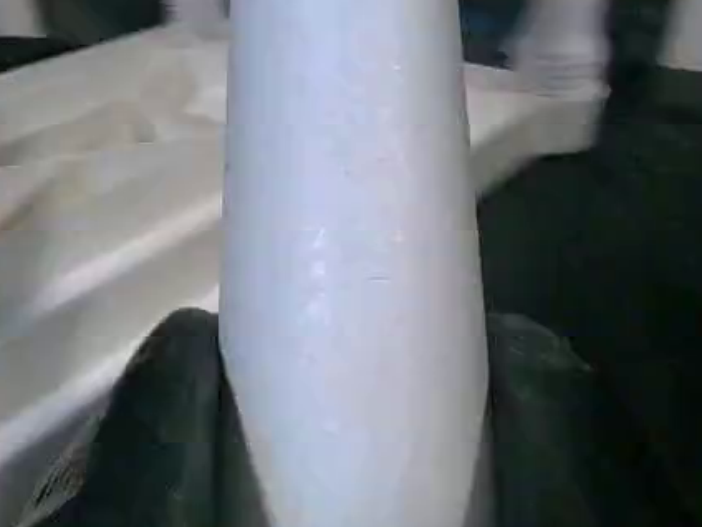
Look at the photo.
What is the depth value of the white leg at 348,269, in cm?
8.7 cm.
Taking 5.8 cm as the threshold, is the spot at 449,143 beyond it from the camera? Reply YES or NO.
YES.
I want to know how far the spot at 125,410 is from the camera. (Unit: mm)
76 mm.
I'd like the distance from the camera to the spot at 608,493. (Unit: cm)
6.8 cm.
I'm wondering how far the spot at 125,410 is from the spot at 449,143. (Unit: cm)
5.8 cm.
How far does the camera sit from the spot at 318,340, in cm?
8.5 cm.
